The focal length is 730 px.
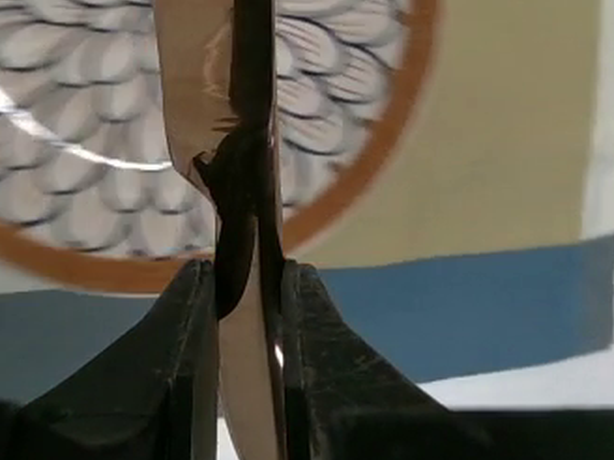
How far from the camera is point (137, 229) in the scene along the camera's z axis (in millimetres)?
271

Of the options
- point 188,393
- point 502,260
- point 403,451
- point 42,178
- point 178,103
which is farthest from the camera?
point 502,260

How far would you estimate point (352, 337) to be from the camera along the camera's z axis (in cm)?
10.2

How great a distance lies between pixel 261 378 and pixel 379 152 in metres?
0.14

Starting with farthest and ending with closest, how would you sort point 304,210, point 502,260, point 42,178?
point 502,260 → point 304,210 → point 42,178

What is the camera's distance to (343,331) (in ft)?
0.34

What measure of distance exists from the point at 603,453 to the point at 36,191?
0.25 meters

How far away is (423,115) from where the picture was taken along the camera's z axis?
0.31 metres

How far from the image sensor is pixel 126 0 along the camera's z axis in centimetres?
25.6

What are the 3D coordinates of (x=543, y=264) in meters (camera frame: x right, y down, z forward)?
(0.113, 0.016, 0.353)

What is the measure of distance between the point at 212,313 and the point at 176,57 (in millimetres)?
41

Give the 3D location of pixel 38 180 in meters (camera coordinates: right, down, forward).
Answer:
(-0.096, -0.018, 0.257)

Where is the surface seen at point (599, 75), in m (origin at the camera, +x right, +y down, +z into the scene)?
(0.134, -0.071, 0.335)

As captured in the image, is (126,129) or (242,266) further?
(126,129)

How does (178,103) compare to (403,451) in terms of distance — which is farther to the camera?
(178,103)

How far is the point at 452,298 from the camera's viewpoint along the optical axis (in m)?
0.34

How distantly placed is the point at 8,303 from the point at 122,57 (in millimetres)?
103

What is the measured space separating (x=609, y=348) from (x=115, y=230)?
0.26 m

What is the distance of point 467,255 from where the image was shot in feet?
1.11

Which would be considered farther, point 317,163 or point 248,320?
point 317,163

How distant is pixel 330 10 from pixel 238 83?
16.9 centimetres

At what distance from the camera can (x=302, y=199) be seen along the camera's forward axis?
11.16 inches

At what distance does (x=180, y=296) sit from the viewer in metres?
0.12
